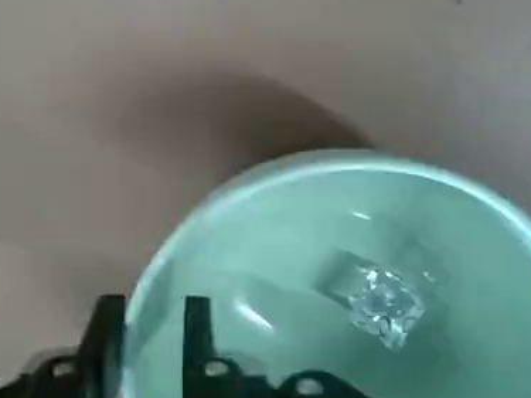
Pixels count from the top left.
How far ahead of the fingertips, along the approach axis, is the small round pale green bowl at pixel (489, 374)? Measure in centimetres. 0.9cm more.
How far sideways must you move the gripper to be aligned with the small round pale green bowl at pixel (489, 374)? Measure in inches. For the small round pale green bowl at pixel (489, 374): 4.0in to the right.
